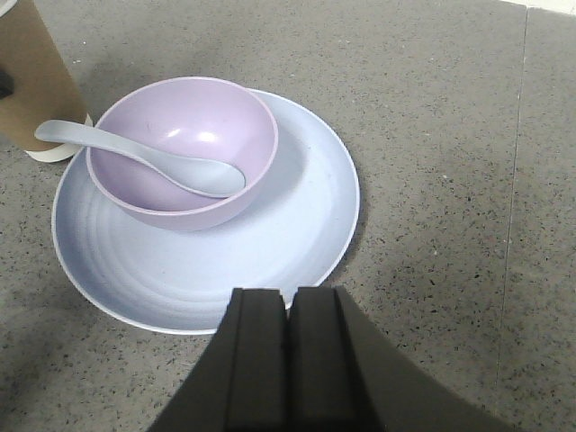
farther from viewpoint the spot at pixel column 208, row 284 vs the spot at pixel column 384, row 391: The spot at pixel column 208, row 284
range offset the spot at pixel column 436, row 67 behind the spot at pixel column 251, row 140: 10 cm
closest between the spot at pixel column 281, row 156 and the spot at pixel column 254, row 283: The spot at pixel column 254, row 283
